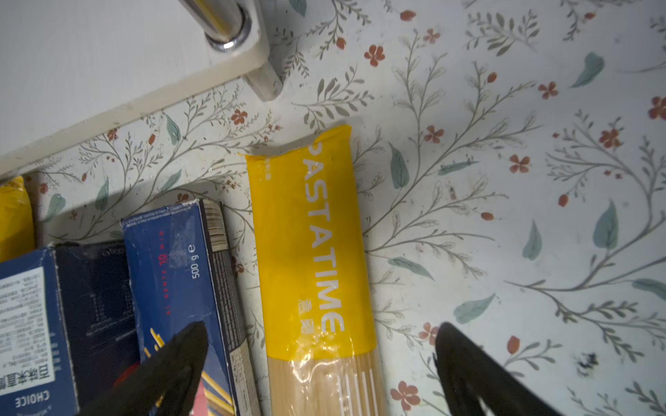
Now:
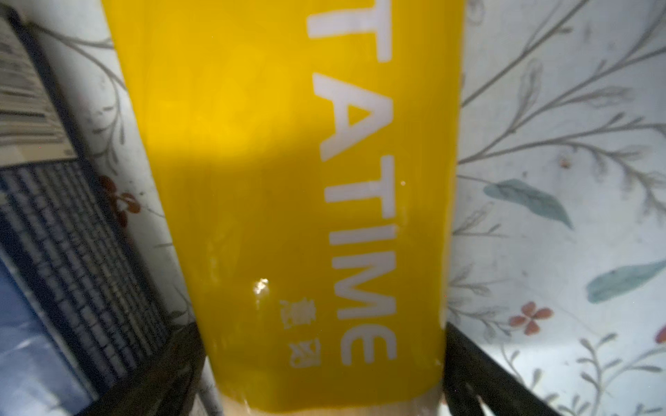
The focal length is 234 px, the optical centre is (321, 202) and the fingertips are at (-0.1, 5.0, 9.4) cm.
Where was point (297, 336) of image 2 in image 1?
[304, 316]
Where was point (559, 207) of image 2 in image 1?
[424, 269]
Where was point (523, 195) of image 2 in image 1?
[406, 264]
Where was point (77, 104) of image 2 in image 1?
[230, 229]
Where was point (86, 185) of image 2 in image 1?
[229, 259]
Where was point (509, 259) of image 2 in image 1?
[409, 296]
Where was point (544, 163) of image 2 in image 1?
[411, 250]
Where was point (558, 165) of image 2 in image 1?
[418, 250]
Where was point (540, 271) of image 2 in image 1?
[426, 303]
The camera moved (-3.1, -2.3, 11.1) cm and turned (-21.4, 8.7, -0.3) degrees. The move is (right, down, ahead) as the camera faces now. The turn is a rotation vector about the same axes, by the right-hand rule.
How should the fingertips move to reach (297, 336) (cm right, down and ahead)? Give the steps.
Match in image 1: (304, 316)
Lens distortion: small
Corrected for the turn = (304, 316) rotated by (21.4, -8.7, 0.3) degrees = (270, 222)
Shift in y = 222 − 336 = -114 px
Pixels from centre = 222 − 202 = 20 px
Depth = (focal length × move down − pixels from centre × move ahead) / shift = (234 × (-2.3) − 20 × 11.1) / (-114) = (-538.2 − 222) / (-114) = -760.2 / (-114) = 6.7 cm
Right of the camera ≈ -0.7 cm
Down from the camera ≈ 3.6 cm
From the fingertips = (right, down, depth) − fingertips = (-0.7, 3.6, 6.7) − (-0.1, 5.0, 9.4) = (-0.6, -1.4, -2.7) cm
Between the fingers? no
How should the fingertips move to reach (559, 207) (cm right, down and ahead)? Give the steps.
Match in image 1: (424, 269)
Lens distortion: small
Corrected for the turn = (424, 269) rotated by (21.4, -8.7, 0.3) degrees = (381, 179)
Shift in x = 381 − 559 = -178 px
Pixels from centre = 381 − 321 = 60 px
Depth = (focal length × move right − pixels from centre × move ahead) / shift = (234 × (-3.1) − 60 × 11.1) / (-178) = (-725.4 − 666) / (-178) = -1391.4 / (-178) = 7.8 cm
Right of the camera = (x − centre x) × depth / focal length = (559 − 321) × 7.8 / 234 = 7.9 cm
Down from the camera = (y − centre y) × depth / focal length = (207 − 202) × 7.8 / 234 = 0.2 cm
From the fingertips = (right, down, depth) − fingertips = (7.9, 0.2, 7.8) − (-0.1, 5.0, 9.4) = (8.0, -4.8, -1.6) cm
Between the fingers? no
